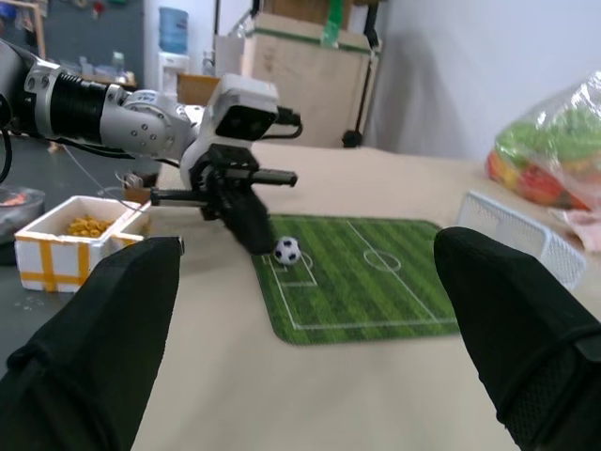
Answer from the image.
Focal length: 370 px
In this photo, of point (374,420) and point (189,279), the one closer to the camera is point (374,420).
The range from the camera to point (284,319) is 9.4 in.
Looking at point (286,173) and point (483,163), what sits nearer the lens is point (286,173).
The distance from the camera to point (501,298) comes out to 2.8 in.
Between point (374,420) and point (284,319), the distance is 3.3 in.
As the crow flies, point (483,163) to point (286,173) is 28.2 in.
The depth at point (130,281) is 2.8 in.
